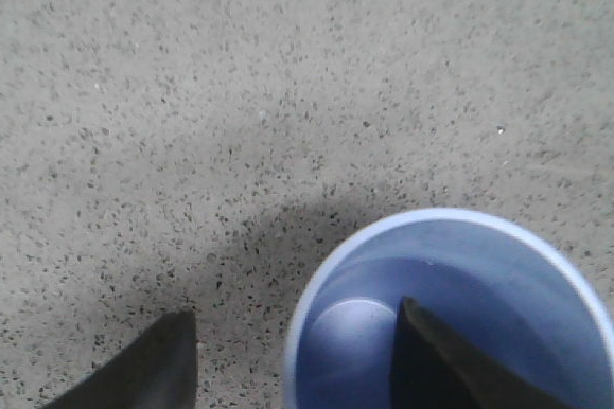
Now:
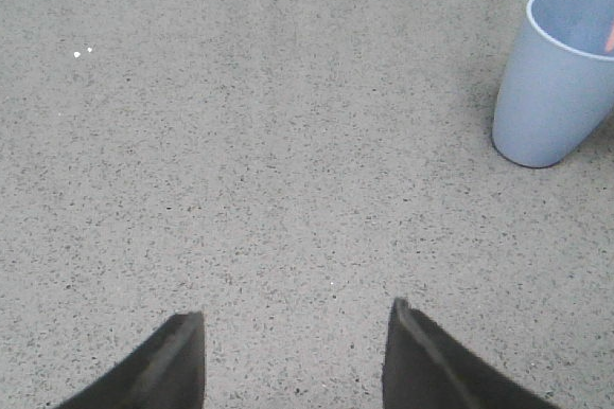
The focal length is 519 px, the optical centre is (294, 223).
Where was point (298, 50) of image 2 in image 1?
[226, 23]
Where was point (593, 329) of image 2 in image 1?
out of view
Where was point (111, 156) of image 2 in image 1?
out of view
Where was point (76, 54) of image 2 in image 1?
out of view
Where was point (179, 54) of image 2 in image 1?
out of view
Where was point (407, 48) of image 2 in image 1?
[427, 10]
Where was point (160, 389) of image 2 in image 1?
on the gripper
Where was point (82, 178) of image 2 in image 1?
out of view
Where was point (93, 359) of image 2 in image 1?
out of view
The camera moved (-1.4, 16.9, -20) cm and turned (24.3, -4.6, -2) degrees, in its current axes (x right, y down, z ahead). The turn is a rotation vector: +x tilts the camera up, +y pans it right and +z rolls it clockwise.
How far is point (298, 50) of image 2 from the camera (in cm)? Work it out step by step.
In image 1: (226, 23)
Lens distortion: small
With the camera's turn undone = (226, 23) rotated by (-24.3, 4.6, 2) degrees = (274, 251)
Shift in y = 251 - 50 = 201 px
Pixels from centre = 251 - 223 = 28 px
Depth = (focal length · move down - pixels from centre · move ahead) / shift = (519 · 16.9 - 28 · (-20)) / 201 = (8771.1 - (-560)) / 201 = 9331.1 / 201 = 46.4 cm
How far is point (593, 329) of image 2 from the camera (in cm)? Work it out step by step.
In image 1: out of view, so can't triangulate
Depth by eye ≈ 31.0 cm
